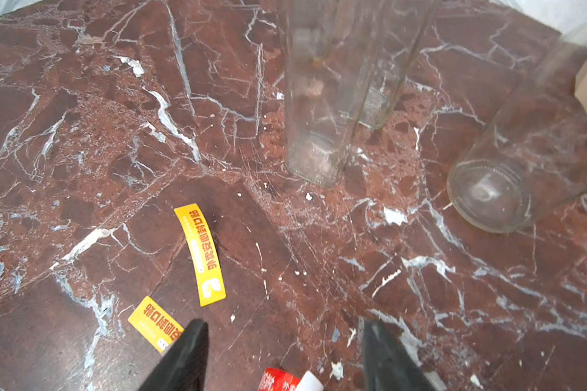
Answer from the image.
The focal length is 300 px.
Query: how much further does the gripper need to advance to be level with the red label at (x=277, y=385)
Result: 2.2 in
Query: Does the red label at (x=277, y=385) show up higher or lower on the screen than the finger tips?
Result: lower
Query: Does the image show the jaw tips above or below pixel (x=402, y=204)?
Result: below
